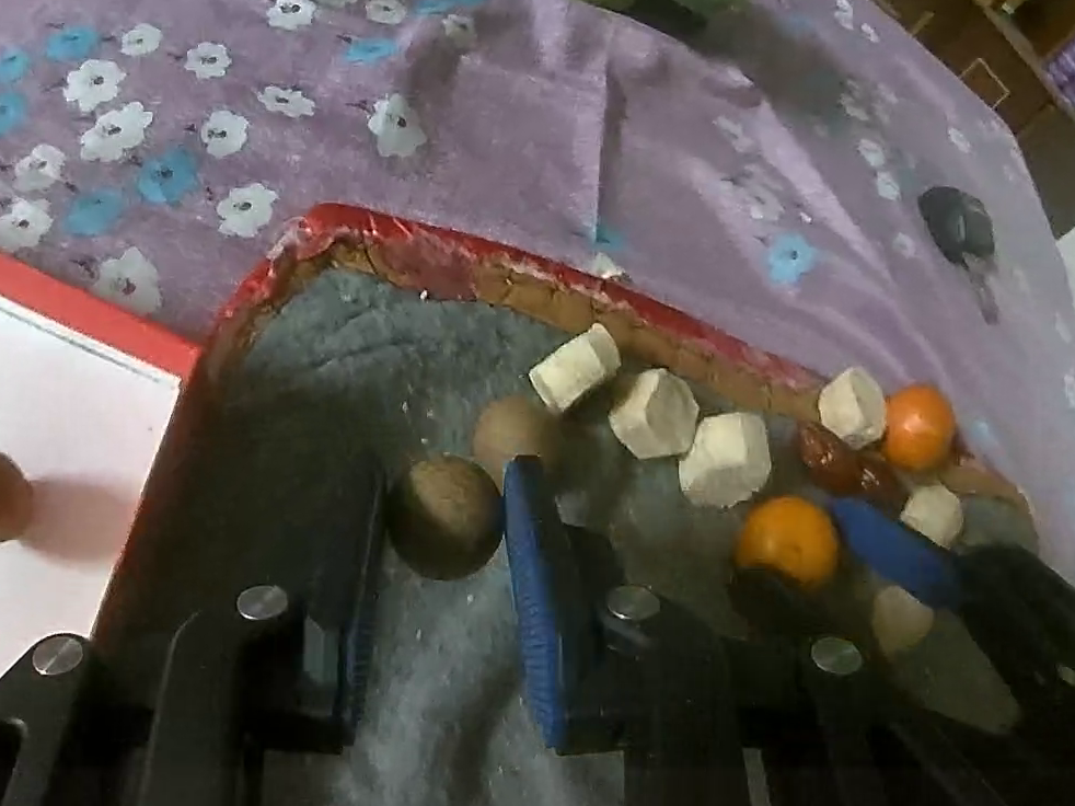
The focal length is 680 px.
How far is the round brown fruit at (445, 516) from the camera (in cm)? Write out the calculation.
Actual span ≈ 2.4 cm
Opposite edges: (437, 580), (454, 455)
Span in pixels = √((454 − 437)² + (580 − 455)²) = 126 px
Depth = focal length × actual span / span in pixels = 680 × 2.4 / 126 = 13.0 cm
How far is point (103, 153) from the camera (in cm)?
19.8
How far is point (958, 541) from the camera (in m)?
0.227
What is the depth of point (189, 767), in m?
0.052
